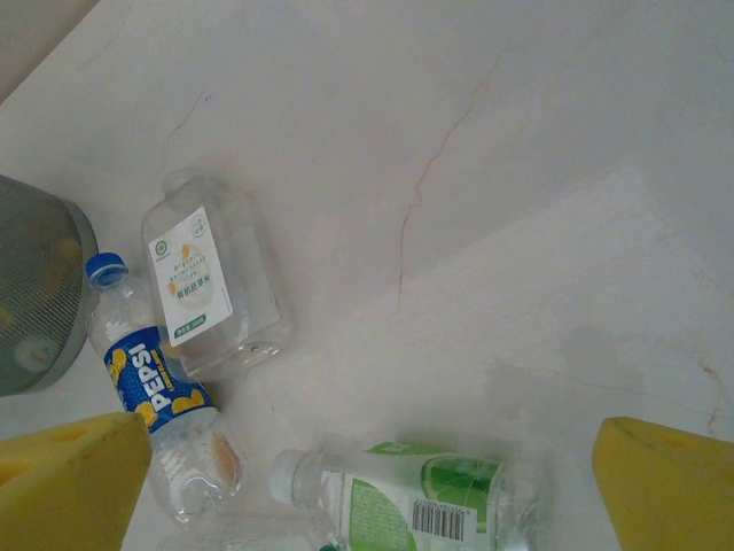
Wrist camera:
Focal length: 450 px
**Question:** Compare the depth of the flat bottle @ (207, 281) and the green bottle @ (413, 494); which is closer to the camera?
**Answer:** the green bottle

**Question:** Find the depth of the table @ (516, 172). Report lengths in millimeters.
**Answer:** approx. 283 millimetres

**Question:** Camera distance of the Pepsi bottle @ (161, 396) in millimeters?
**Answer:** approx. 315 millimetres

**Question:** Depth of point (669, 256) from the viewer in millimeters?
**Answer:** approx. 241 millimetres

